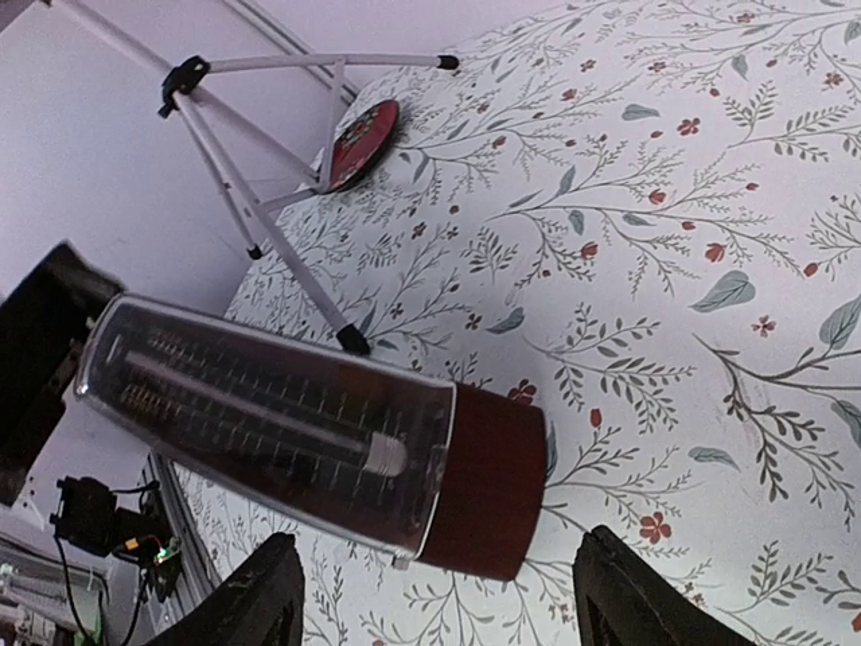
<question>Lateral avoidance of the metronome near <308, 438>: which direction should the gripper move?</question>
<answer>right</answer>
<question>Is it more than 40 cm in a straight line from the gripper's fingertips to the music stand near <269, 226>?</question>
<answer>no</answer>
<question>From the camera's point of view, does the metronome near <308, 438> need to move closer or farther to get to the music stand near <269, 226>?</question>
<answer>farther</answer>
